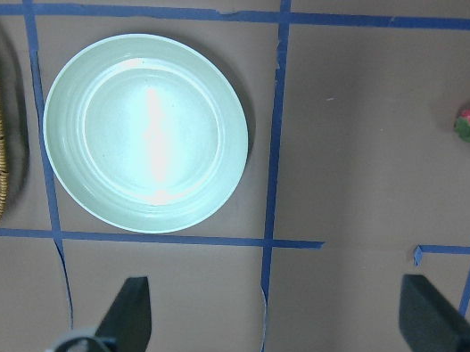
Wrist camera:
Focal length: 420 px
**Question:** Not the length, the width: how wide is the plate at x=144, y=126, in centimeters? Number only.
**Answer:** 19.6

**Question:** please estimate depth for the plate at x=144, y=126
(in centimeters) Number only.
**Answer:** 41.7

